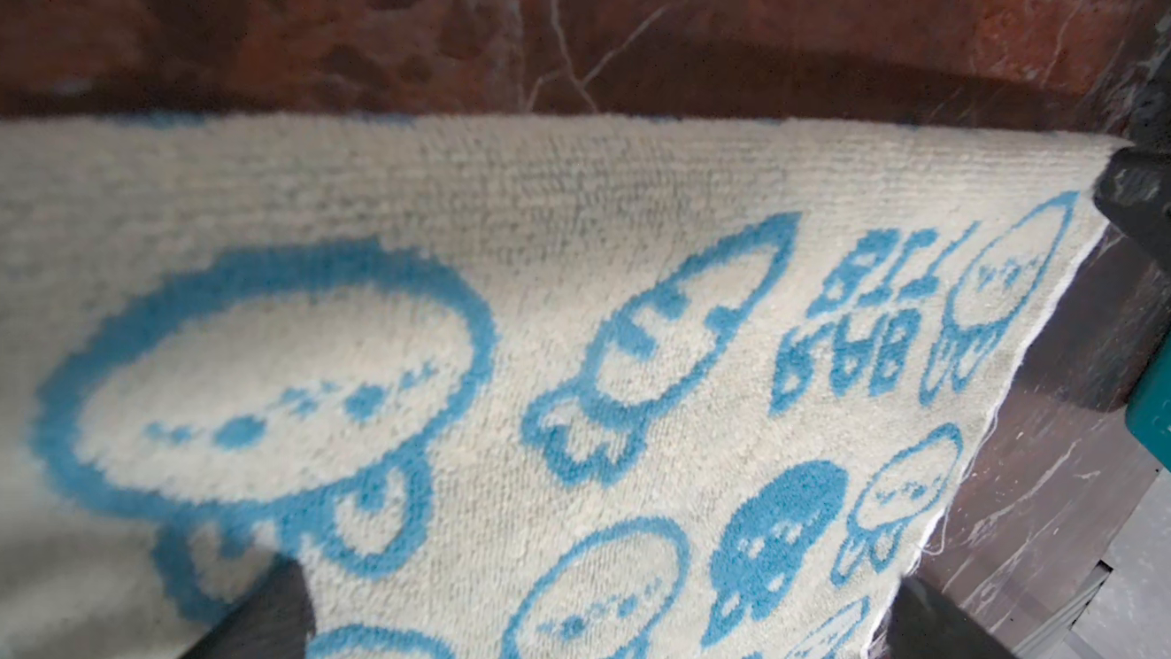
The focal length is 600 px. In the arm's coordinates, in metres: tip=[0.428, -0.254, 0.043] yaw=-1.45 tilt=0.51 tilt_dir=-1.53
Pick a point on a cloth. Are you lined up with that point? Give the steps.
Cloth: at (590, 379)
Going straight down, the gripper lands at: (528, 503)
Offset right in the picture ≈ 0.012 m
Offset up in the picture ≈ 0.024 m
Picture right, in the arm's axes = (cos(yaw), sin(yaw)) = (cos(-1.45), sin(-1.45)) = (0.121, -0.993)
Picture up, in the arm's axes = (-sin(yaw), cos(yaw)) = (0.993, 0.121)
Move = offset right × picture right + offset up × picture up = 0.012 × (0.121, -0.993) + 0.024 × (0.993, 0.121) = (0.025, -0.009) m
Goal = tip + move = (0.428, -0.254) + (0.025, -0.009) = (0.453, -0.263) m
Distance to move = √(0.025² + (-0.009)²) = 0.027 m
Lined up (within 0.02 m)? 0.027 ≥ 0.02, so no
